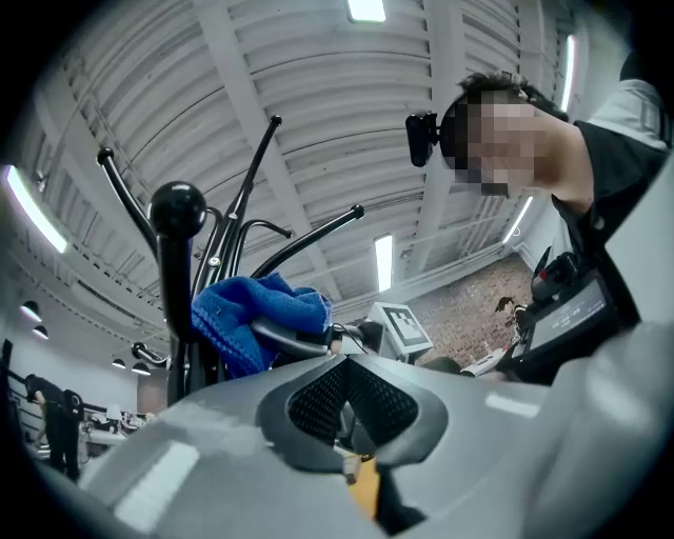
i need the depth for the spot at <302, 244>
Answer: 18 cm
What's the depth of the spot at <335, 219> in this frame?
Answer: 20 cm
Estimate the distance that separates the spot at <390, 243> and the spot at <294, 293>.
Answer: 160 cm
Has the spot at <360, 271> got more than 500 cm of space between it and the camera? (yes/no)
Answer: No
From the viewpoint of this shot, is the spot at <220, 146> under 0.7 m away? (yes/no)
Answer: No
